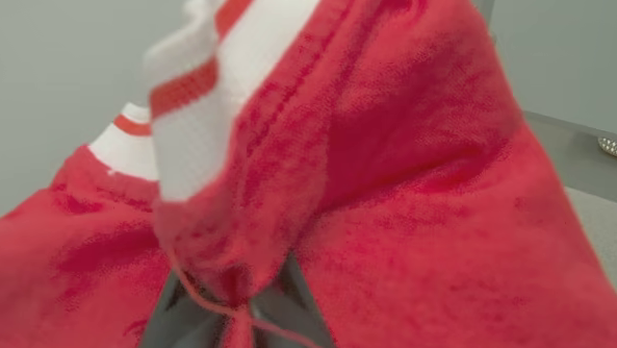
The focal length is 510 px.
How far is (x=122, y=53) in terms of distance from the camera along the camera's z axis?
64.1 centimetres

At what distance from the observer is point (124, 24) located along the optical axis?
63.1cm

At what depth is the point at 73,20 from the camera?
56.9 cm

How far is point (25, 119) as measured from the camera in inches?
21.72
